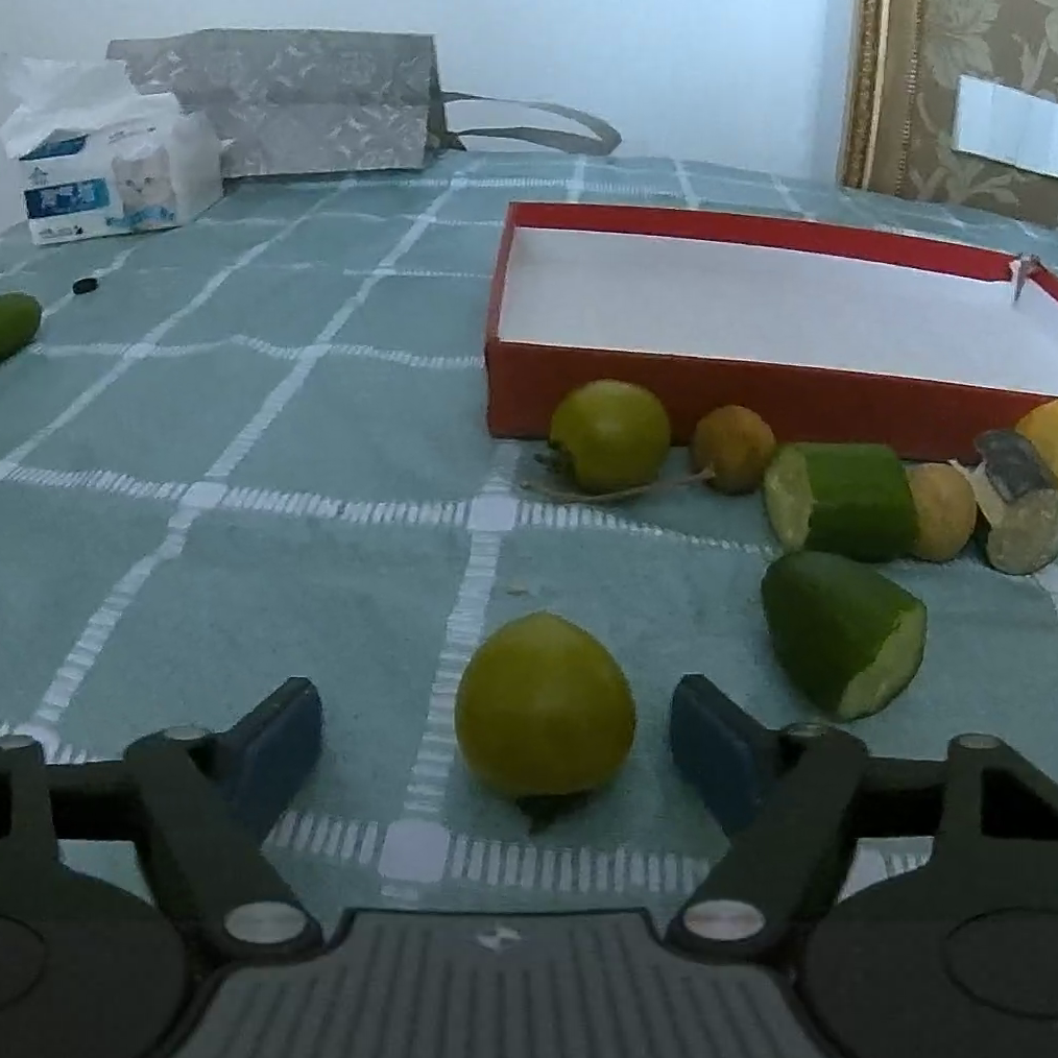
Question: how far away is the red tray at (x=714, y=397) from the green round fruit at (x=544, y=706)
Use centimetres. Return JSON.
Answer: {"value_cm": 14.4}

Question: Can you estimate how wide the green round fruit at (x=544, y=706) actually is, in centimetres? Return JSON.
Answer: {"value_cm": 3.4}

Question: The tissue pack at (x=119, y=172) or the green round fruit at (x=544, y=706): which one is nearer the camera? Return JSON.
Answer: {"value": "green round fruit"}

Question: Tell me the distance from the viewpoint to the red tray at (x=714, y=397). Use centimetres. Return JSON.
Answer: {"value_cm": 24.6}

